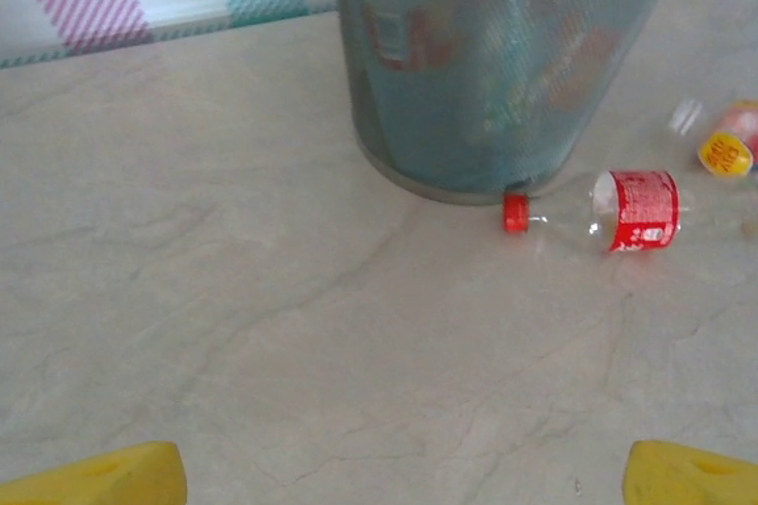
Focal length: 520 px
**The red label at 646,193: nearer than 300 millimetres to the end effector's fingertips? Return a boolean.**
False

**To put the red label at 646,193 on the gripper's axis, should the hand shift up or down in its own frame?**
Down

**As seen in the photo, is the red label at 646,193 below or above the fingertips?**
Above

